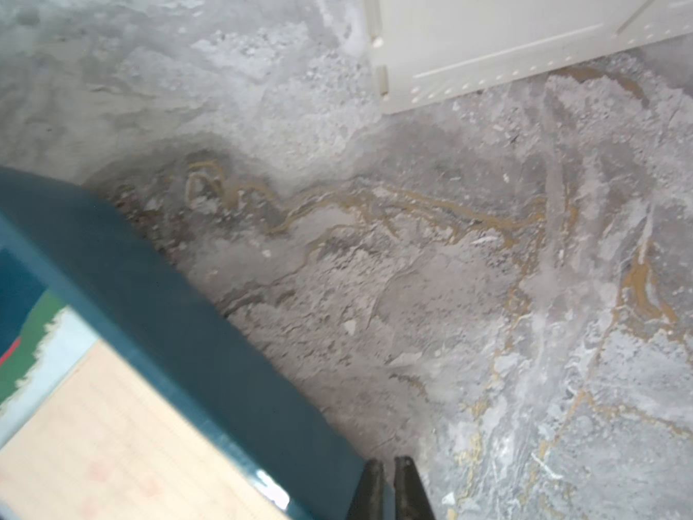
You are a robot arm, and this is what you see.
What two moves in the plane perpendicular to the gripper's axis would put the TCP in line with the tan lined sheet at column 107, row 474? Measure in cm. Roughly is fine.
It's 12 centimetres left and 4 centimetres down.

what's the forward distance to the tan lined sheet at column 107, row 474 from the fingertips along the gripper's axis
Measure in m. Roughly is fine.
0.03 metres along the approach axis.

